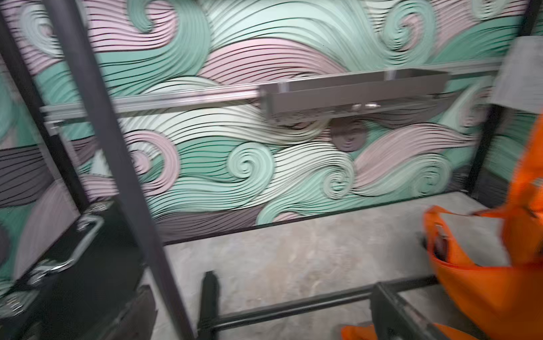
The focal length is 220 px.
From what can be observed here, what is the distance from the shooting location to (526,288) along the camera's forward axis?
0.31 metres

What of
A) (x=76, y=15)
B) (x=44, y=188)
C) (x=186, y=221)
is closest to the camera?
(x=76, y=15)

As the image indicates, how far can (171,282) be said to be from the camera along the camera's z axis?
0.26m

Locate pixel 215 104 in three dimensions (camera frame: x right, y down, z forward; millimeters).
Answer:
(-143, -155, 562)

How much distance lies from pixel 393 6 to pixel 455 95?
33.2 centimetres

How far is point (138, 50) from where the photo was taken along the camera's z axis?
0.48 m

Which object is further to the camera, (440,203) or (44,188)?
(440,203)

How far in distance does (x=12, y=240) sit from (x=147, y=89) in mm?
375

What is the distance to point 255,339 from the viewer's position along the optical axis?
1.439 feet

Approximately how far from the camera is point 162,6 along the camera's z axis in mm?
454

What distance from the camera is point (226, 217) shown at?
704mm

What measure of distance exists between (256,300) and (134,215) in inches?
15.34

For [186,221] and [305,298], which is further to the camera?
[186,221]

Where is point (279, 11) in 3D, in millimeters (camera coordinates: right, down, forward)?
(17, -340, 506)

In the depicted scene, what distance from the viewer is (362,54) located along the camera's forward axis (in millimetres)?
586

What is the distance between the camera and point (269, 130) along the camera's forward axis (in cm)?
62.0

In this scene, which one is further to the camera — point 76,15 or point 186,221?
point 186,221

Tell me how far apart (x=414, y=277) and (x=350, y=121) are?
392mm

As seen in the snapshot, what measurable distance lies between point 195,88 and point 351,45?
1.328 ft

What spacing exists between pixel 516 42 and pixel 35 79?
113.2 centimetres

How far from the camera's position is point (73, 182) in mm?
544

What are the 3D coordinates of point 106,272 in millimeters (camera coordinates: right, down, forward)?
(-311, 181, 415)

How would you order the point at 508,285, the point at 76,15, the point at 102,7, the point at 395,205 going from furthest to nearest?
the point at 395,205 > the point at 102,7 > the point at 508,285 > the point at 76,15
